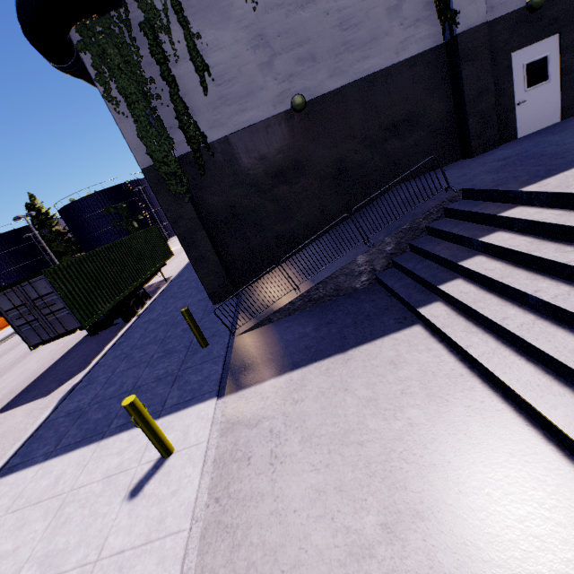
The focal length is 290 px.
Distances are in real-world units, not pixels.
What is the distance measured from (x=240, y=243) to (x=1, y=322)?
30.3m

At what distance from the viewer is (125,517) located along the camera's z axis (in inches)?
154

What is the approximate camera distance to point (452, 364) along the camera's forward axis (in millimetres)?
4223

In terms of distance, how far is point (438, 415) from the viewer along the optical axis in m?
3.60

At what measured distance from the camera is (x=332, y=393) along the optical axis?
4594 millimetres

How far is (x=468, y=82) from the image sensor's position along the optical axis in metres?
8.67

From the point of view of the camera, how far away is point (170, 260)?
28.4 meters

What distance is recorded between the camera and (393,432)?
362 cm

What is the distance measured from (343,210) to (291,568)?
9.40 meters

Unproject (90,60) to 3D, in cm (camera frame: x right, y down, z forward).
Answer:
(-533, -613, 777)

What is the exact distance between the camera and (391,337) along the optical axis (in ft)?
17.3

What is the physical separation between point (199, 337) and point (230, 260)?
3.74 m

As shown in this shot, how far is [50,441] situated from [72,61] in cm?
1030

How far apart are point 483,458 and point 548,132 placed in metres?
10.4

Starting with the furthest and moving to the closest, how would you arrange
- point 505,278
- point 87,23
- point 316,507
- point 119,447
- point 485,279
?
1. point 87,23
2. point 119,447
3. point 485,279
4. point 505,278
5. point 316,507

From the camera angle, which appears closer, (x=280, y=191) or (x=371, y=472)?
(x=371, y=472)

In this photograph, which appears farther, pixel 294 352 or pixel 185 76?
pixel 185 76

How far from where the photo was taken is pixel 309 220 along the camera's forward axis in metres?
10.2

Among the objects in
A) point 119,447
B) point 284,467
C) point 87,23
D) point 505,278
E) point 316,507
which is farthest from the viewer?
point 87,23

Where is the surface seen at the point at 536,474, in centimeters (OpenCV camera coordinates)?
(237, 178, 272)

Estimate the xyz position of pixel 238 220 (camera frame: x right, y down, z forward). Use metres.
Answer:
(-1.70, -2.33, 10.01)

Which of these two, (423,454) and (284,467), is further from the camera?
(284,467)

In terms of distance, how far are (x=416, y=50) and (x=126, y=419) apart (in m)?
12.6
